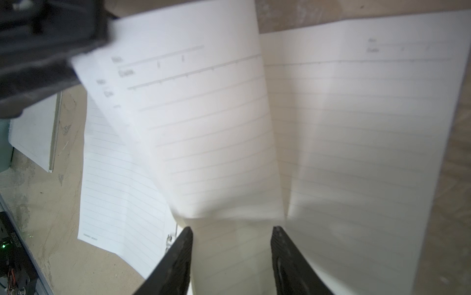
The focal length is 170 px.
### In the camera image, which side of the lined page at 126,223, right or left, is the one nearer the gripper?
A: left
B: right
B

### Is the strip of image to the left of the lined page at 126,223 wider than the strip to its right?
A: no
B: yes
A

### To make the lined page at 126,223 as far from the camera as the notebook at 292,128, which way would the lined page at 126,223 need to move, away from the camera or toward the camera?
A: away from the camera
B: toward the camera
B

